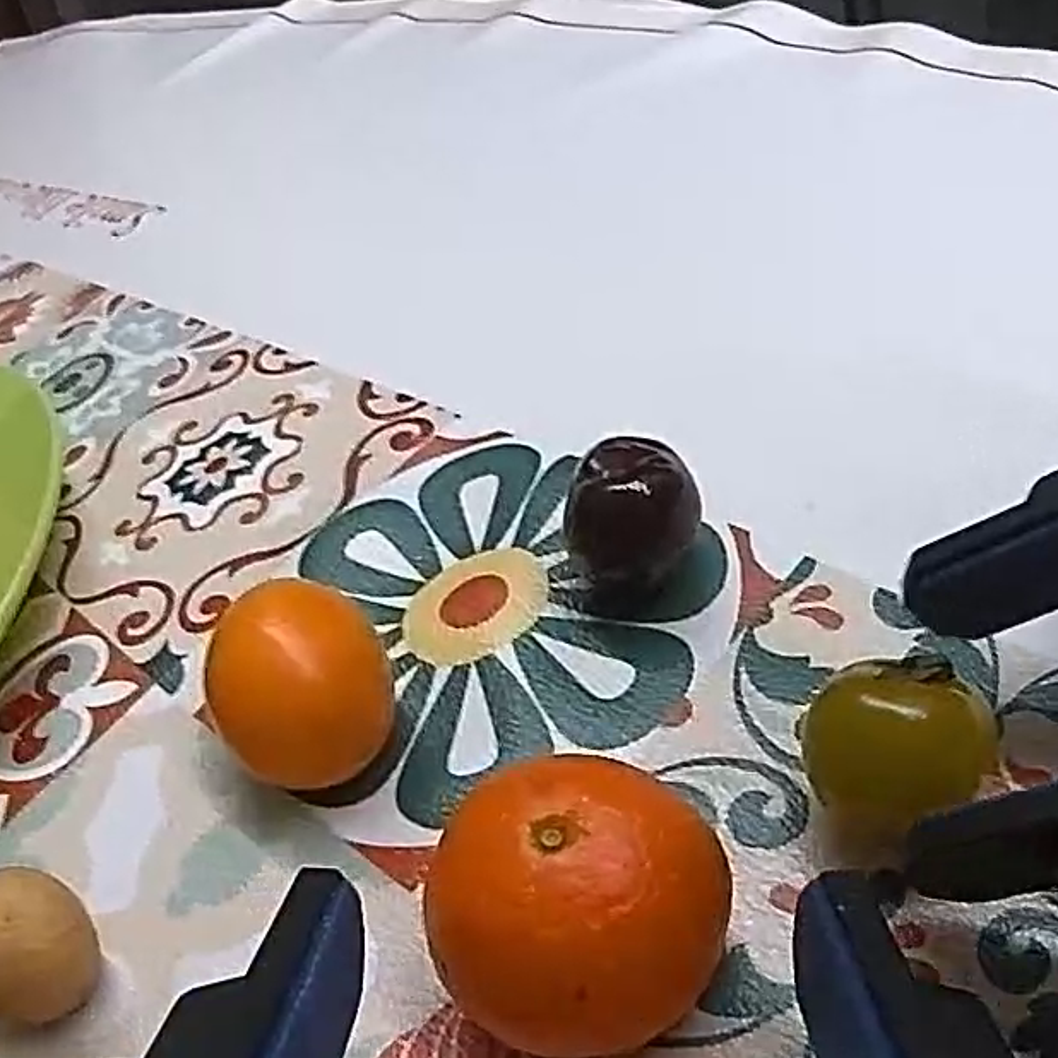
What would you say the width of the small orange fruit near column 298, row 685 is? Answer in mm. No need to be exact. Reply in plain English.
Approximately 30 millimetres.

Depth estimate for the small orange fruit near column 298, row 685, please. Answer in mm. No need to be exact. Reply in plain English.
That's 162 millimetres.

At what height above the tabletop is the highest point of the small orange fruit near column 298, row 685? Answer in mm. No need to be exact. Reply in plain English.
Its top is 28 millimetres up.

